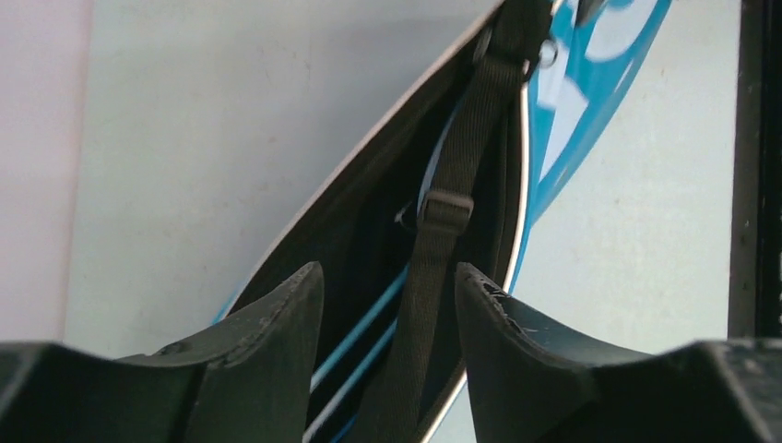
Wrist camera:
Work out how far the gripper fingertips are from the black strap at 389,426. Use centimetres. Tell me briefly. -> The black strap at 389,426 sits 9.0 cm from the gripper's fingertips.
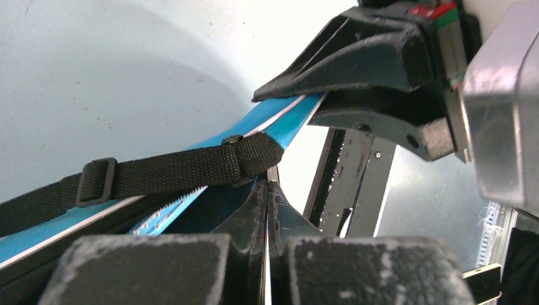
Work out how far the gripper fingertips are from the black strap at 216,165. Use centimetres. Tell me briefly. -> The black strap at 216,165 sits 3.3 cm from the gripper's fingertips.
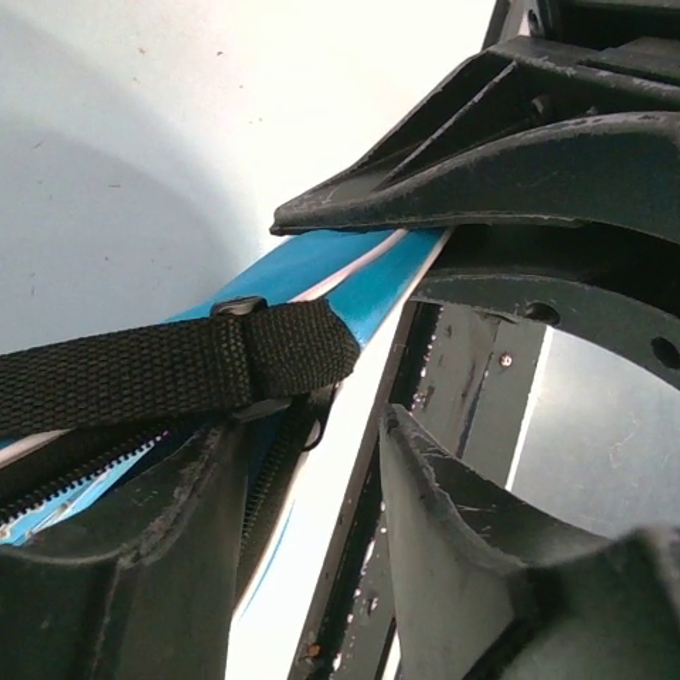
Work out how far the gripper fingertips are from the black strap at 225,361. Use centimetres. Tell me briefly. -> The black strap at 225,361 sits 3.8 cm from the gripper's fingertips.
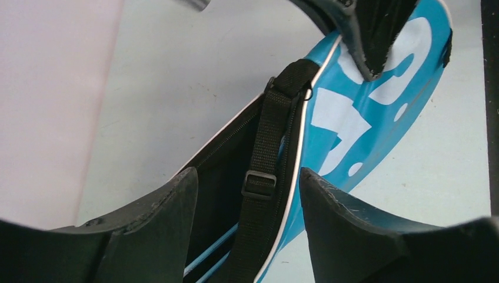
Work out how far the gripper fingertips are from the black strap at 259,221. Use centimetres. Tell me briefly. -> The black strap at 259,221 sits 4.4 cm from the gripper's fingertips.
